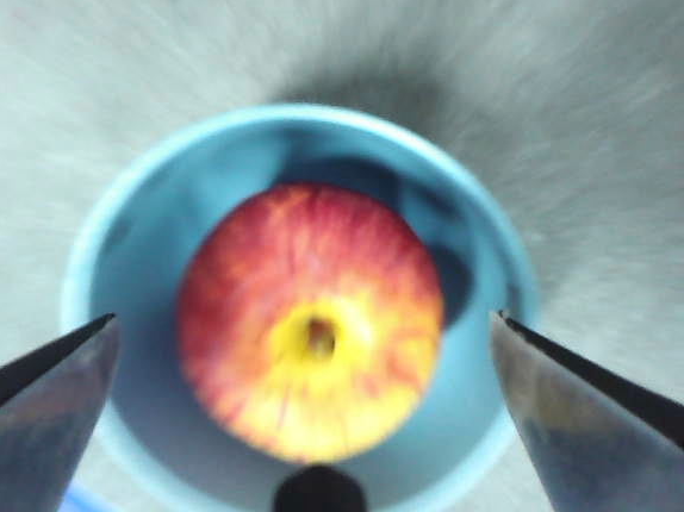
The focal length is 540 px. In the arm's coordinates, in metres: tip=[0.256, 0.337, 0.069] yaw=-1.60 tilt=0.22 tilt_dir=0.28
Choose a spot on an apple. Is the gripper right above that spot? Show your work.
Apple: pixel (311, 322)
Going straight down, the gripper lands at: (311, 328)
Error right in the image: about 0.000 m
Error up in the image: about 0.002 m
Image right, in the arm's axes = (cos(yaw), sin(yaw)) = (cos(-1.60), sin(-1.60)) = (-0.029, -1.000)
Image up, in the arm's axes = (-sin(yaw), cos(yaw)) = (1.000, -0.029)
Move = error right * image right + error up * image up = 0.000 * (-0.029, -1.000) + 0.002 * (1.000, -0.029) = (0.002, 0.000) m
Goal = tip + move = (0.256, 0.337) + (0.002, 0.000) = (0.258, 0.337) m
Length of the move = sqrt(0.002^2 + 0.000^2) = 0.002 m
Lined up (within 0.02 m)? 0.002 < 0.02, so yes
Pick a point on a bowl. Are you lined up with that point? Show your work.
Bowl: pixel (125, 263)
Going straight down, the gripper lands at: (311, 328)
Error right in the image: about -0.053 m
Error up in the image: about 0.011 m
Image right, in the arm's axes = (cos(yaw), sin(yaw)) = (cos(-1.60), sin(-1.60)) = (-0.029, -1.000)
Image up, in the arm's axes = (-sin(yaw), cos(yaw)) = (1.000, -0.029)
Move = error right * image right + error up * image up = -0.053 * (-0.029, -1.000) + 0.011 * (1.000, -0.029) = (0.013, 0.053) m
Goal = tip + move = (0.256, 0.337) + (0.013, 0.053) = (0.269, 0.390) m
Length of the move = sqrt(0.013^2 + 0.053^2) = 0.055 m
Lined up (within 0.02 m)? 0.055 >= 0.02, so no
